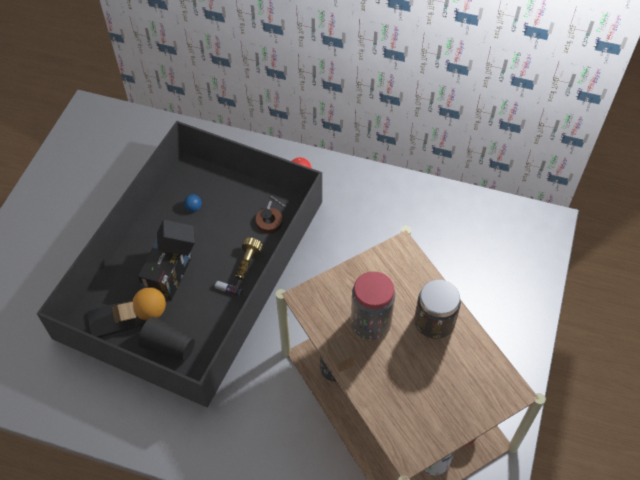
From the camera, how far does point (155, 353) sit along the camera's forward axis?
185.8cm

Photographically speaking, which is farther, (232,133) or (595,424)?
(595,424)

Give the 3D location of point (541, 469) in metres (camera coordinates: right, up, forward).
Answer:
(0.677, -0.701, 2.550)

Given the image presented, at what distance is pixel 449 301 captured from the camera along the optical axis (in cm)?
151.9

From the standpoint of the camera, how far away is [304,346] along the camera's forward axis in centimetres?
186.0

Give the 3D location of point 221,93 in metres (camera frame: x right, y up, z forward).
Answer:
(-0.294, 0.437, 2.490)

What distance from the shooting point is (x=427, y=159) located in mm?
2445

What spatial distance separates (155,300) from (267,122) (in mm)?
868

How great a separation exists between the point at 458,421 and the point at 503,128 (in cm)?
100.6

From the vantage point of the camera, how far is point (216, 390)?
71.09 inches

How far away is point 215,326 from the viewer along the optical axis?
1.895 metres

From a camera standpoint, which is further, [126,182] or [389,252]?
[126,182]

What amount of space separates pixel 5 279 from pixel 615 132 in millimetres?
2380

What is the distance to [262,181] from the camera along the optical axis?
2.124m

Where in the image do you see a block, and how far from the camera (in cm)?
[175,237], 185.3 cm

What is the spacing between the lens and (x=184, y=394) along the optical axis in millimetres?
1784

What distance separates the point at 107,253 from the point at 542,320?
1.024 m
